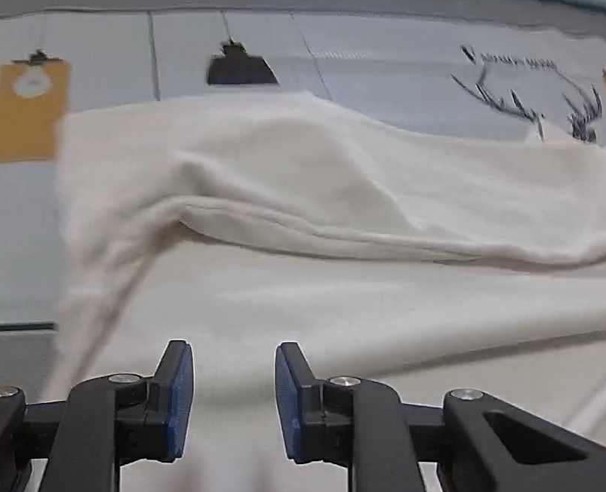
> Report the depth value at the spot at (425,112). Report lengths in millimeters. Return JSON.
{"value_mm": 451}
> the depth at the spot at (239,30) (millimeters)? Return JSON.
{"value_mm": 477}
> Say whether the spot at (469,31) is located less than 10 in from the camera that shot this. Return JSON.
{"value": false}
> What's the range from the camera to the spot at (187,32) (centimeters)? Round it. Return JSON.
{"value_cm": 46}
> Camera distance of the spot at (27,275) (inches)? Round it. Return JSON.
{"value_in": 12}
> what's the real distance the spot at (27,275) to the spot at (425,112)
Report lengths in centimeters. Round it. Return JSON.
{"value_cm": 33}
